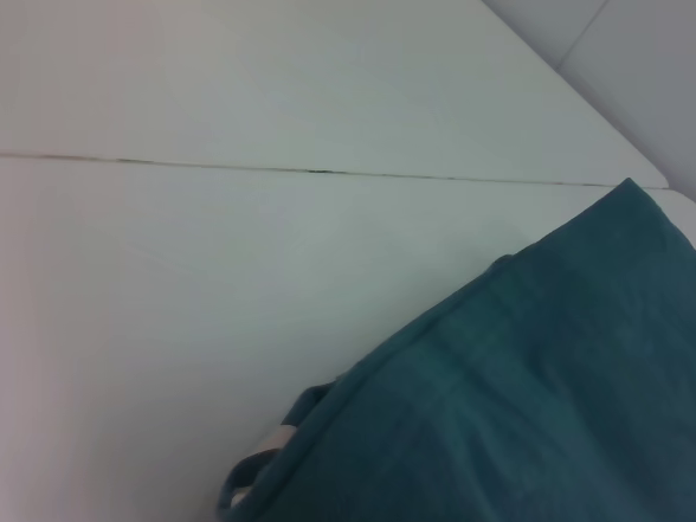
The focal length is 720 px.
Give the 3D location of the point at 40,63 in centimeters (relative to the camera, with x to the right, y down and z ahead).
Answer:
(-14.1, -9.1, 33.6)

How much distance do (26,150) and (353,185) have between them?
0.169 metres

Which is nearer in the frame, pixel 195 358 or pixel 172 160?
pixel 195 358

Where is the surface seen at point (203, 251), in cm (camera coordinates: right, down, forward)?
(-5.9, -0.4, 29.5)

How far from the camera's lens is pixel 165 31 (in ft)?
1.370

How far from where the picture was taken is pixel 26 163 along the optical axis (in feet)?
0.929

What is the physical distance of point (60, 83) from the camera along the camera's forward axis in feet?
1.089

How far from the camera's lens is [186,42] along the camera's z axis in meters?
0.421

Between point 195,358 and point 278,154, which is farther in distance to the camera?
point 278,154

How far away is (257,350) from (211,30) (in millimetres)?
256

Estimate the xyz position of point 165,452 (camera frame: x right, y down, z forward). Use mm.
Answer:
(-56, 58, 220)

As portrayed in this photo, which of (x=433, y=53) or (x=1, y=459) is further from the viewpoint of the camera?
(x=433, y=53)

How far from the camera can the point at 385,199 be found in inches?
15.80

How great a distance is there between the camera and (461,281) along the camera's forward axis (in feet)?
1.239

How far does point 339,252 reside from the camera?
34.2 cm

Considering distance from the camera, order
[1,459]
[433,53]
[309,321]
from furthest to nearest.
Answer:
[433,53], [309,321], [1,459]

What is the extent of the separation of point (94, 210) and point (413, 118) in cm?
27.7

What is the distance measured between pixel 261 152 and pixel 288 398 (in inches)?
6.20

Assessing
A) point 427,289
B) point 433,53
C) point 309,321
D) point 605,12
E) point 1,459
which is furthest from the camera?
point 605,12

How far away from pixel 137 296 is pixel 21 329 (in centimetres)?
4.3

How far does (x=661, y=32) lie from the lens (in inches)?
28.20

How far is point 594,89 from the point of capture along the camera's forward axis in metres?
0.772

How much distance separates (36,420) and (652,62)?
692 mm
